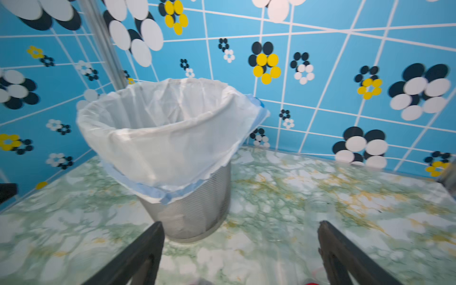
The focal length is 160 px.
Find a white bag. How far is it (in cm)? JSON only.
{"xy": [168, 130], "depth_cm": 18.6}
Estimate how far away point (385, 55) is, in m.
0.397
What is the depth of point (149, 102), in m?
0.356
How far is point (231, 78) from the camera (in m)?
0.556
